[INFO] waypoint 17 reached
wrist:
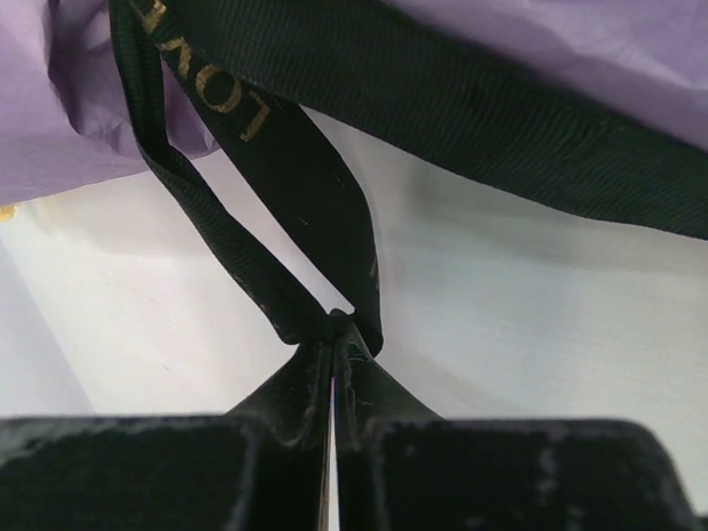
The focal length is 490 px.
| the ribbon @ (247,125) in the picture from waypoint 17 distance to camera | 132 mm |
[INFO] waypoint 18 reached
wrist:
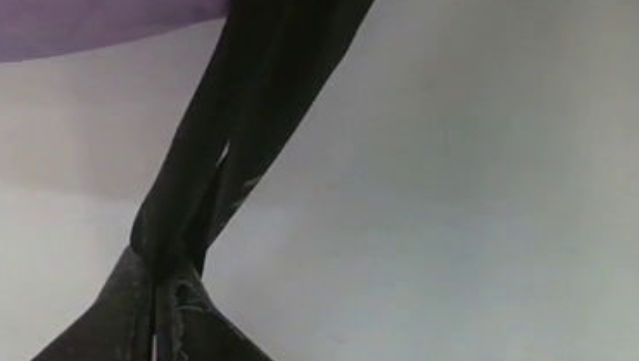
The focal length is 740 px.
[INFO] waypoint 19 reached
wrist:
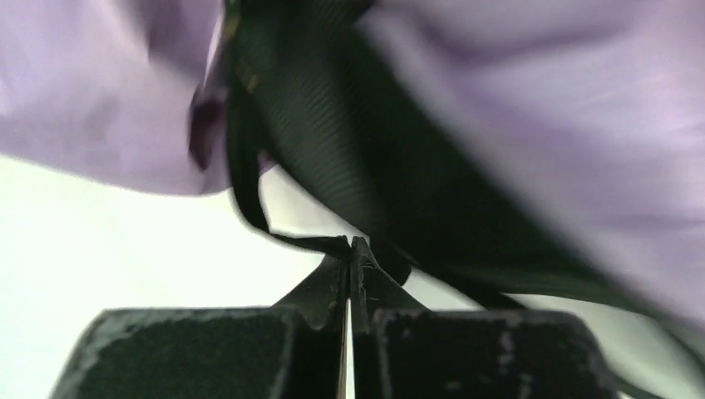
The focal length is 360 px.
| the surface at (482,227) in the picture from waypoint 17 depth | 129 mm |
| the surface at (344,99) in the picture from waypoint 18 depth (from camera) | 145 mm |
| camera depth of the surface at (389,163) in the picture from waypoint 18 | 144 mm |
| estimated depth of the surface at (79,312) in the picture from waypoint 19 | 379 mm |
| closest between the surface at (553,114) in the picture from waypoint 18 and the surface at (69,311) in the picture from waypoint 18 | The surface at (553,114) in the picture from waypoint 18 |
